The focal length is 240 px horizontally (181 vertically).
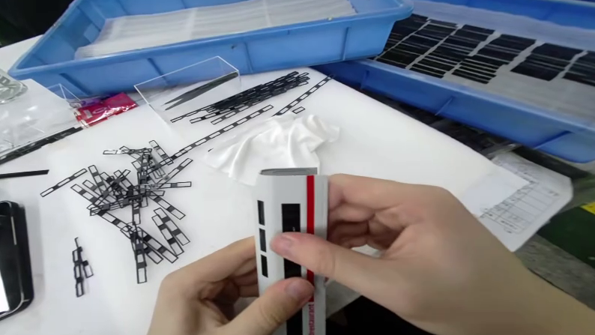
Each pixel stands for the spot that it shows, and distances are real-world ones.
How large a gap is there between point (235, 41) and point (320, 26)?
0.356ft

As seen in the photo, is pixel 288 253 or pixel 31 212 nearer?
pixel 288 253

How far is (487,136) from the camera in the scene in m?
0.436

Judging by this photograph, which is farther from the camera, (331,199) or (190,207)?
(190,207)

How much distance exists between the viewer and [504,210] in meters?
0.370

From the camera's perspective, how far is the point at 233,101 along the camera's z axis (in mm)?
323

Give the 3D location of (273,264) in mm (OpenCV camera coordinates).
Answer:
(-14, 74, 133)

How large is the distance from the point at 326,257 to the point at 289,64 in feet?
1.182

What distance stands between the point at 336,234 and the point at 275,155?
6.18 inches

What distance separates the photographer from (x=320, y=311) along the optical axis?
0.144 meters

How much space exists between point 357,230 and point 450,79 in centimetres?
48.0

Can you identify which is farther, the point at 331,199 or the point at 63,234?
the point at 63,234

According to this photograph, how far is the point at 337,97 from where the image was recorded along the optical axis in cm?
34.2

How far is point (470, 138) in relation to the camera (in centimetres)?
43.3

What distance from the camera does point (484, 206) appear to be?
0.271 meters

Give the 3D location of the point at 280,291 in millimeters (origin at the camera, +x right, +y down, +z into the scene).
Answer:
(-9, 90, 127)

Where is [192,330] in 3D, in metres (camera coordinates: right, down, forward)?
(-0.056, 0.116, 0.117)

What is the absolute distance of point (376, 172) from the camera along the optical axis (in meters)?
0.269

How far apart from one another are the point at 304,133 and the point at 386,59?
38.1 cm

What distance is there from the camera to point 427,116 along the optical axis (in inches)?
18.33

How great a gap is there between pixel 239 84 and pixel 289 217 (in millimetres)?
306
